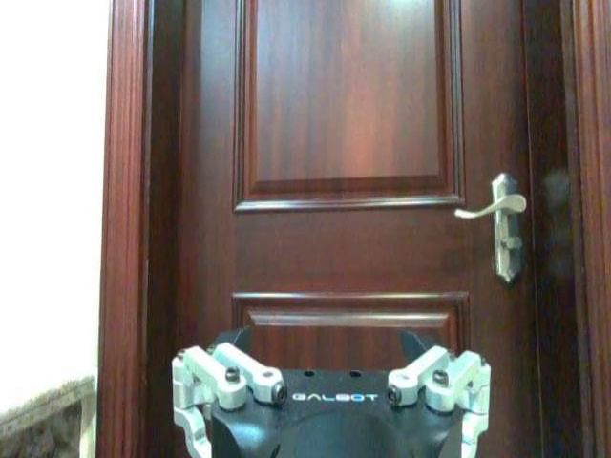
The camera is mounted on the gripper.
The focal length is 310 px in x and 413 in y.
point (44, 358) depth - 53.7 cm.
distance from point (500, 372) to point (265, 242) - 48.1 cm.
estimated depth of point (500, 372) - 56.9 cm.
